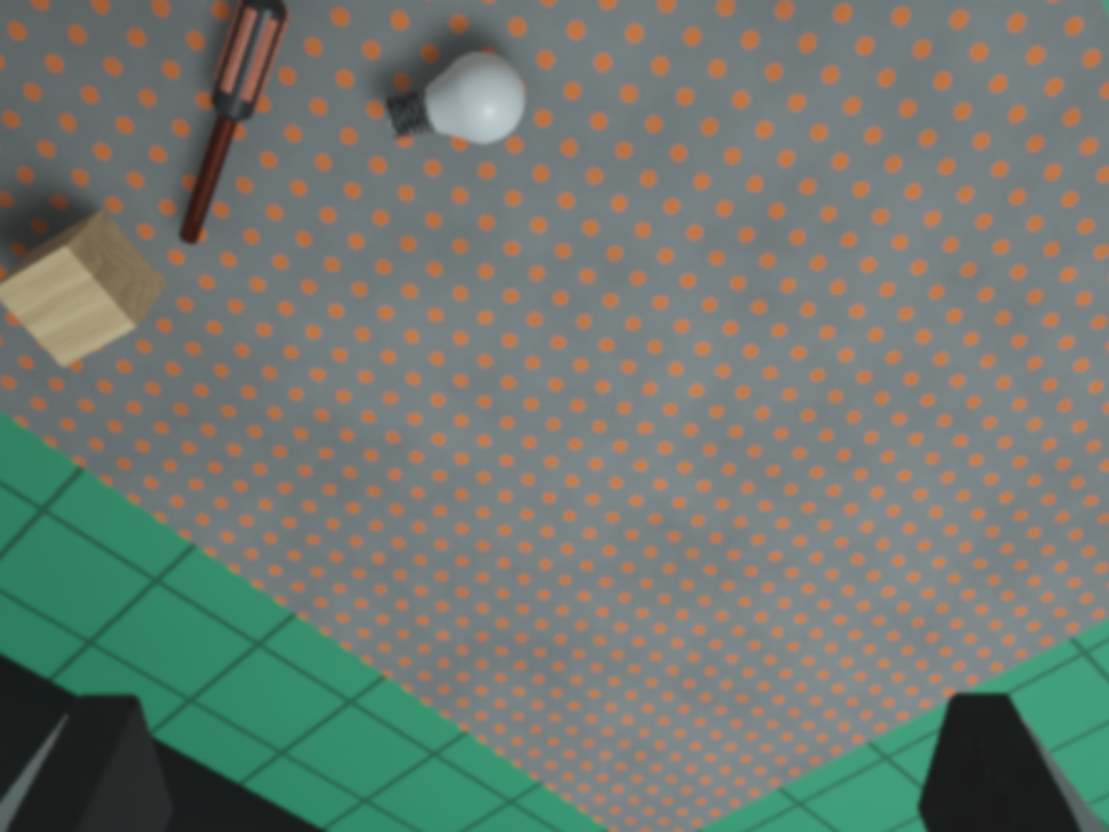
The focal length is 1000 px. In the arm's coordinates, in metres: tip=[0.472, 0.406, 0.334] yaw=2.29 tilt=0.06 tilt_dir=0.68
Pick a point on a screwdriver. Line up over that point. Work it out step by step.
Screwdriver: pixel (235, 90)
Going straight down, the gripper lands at: (549, 83)
Gap right in the image: about -0.100 m
Gap up in the image: about 0.001 m
Image right, in the arm's axes = (cos(yaw), sin(yaw)) = (cos(2.29), sin(2.29)) = (-0.659, 0.752)
Image up, in the arm's axes = (-sin(yaw), cos(yaw)) = (-0.752, -0.659)
Move = gap right * image right + gap up * image up = -0.100 * (-0.659, 0.752) + 0.001 * (-0.752, -0.659) = (0.065, -0.076) m
Target = tip + move = (0.472, 0.406) + (0.065, -0.076) = (0.537, 0.330) m
Distance to move = sqrt(0.065^2 + (-0.076)^2) = 0.100 m
Already lined up (within 0.02 m)? 0.100 >= 0.02, so no
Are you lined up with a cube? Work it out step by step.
Cube: pixel (80, 287)
Going straight down, the gripper lands at: (549, 83)
Gap right in the image: about -0.158 m
Gap up in the image: about -0.058 m
Image right, in the arm's axes = (cos(yaw), sin(yaw)) = (cos(2.29), sin(2.29)) = (-0.659, 0.752)
Image up, in the arm's axes = (-sin(yaw), cos(yaw)) = (-0.752, -0.659)
Move = gap right * image right + gap up * image up = -0.158 * (-0.659, 0.752) + (-0.058) * (-0.752, -0.659) = (0.148, -0.081) m
Target = tip + move = (0.472, 0.406) + (0.148, -0.081) = (0.620, 0.325) m
Distance to move = sqrt(0.148^2 + (-0.081)^2) = 0.169 m
Lined up (within 0.02 m)? 0.169 >= 0.02, so no
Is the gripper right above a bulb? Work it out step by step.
Bulb: pixel (462, 100)
Going straight down, the gripper lands at: (549, 83)
Gap right in the image: about -0.027 m
Gap up in the image: about 0.001 m
Image right, in the arm's axes = (cos(yaw), sin(yaw)) = (cos(2.29), sin(2.29)) = (-0.659, 0.752)
Image up, in the arm's axes = (-sin(yaw), cos(yaw)) = (-0.752, -0.659)
Move = gap right * image right + gap up * image up = -0.027 * (-0.659, 0.752) + 0.001 * (-0.752, -0.659) = (0.017, -0.021) m
Target = tip + move = (0.472, 0.406) + (0.017, -0.021) = (0.489, 0.385) m
Distance to move = sqrt(0.017^2 + (-0.021)^2) = 0.027 m
Lined up (within 0.02 m)? 0.027 >= 0.02, so no
